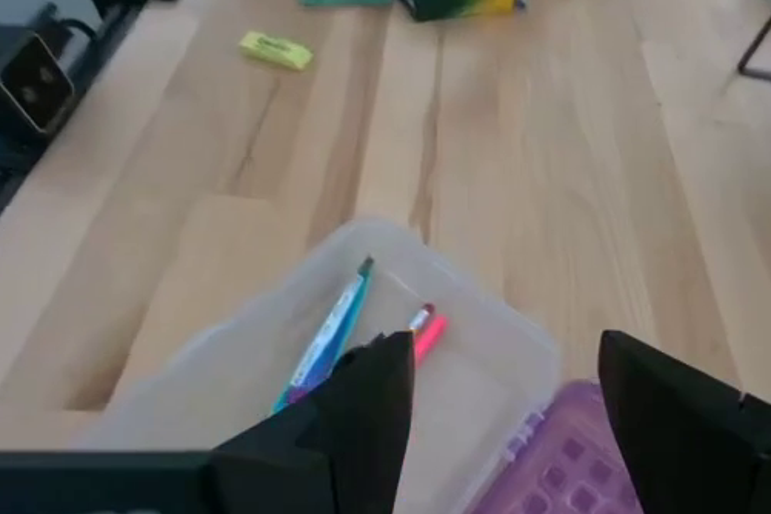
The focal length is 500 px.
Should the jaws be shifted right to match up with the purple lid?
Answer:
Yes
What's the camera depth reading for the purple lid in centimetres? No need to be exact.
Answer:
The purple lid sits about 23cm away.
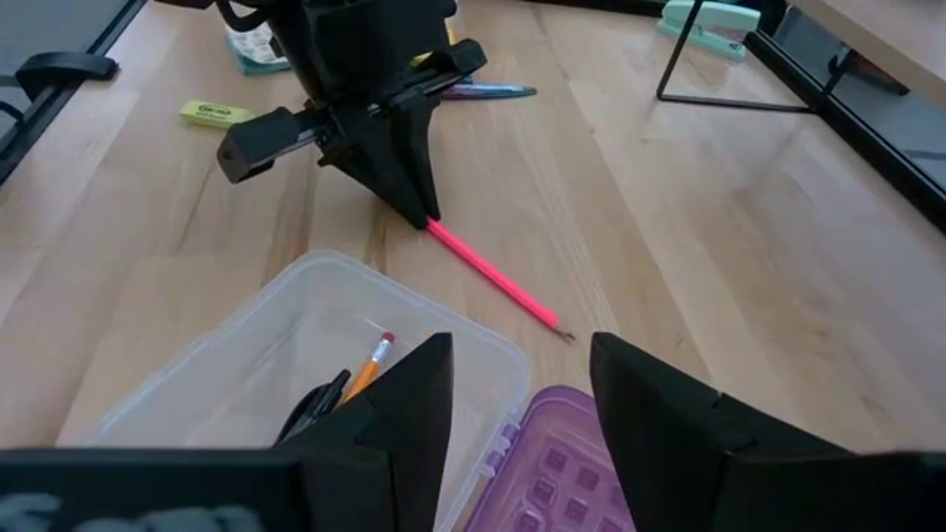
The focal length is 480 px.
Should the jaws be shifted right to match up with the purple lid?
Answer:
Yes
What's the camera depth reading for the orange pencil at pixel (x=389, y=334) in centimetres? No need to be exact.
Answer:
The orange pencil at pixel (x=389, y=334) sits about 25cm away.
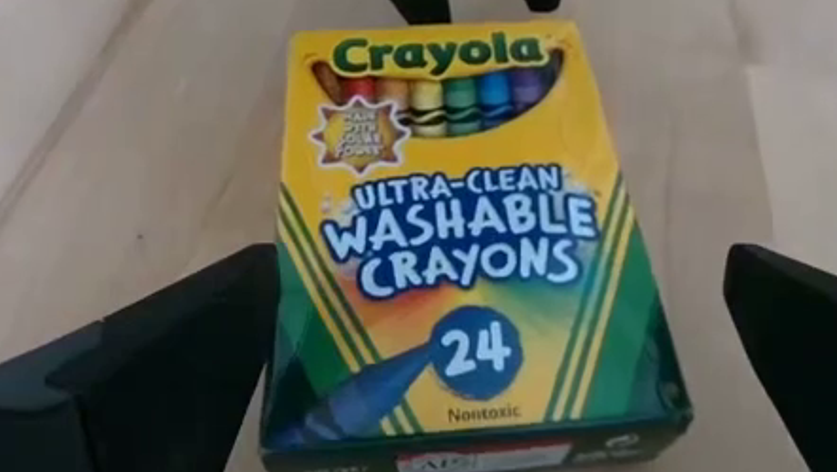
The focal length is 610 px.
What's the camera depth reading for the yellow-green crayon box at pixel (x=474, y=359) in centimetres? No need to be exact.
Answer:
The yellow-green crayon box sits about 10cm away.
